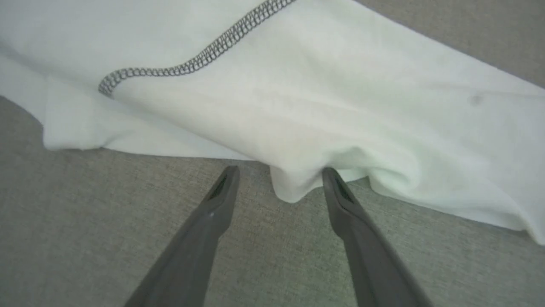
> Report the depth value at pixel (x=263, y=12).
11.1 cm
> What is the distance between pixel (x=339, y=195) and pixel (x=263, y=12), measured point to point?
10.2 cm
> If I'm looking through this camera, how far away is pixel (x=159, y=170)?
11.1 cm
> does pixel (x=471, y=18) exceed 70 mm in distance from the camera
yes
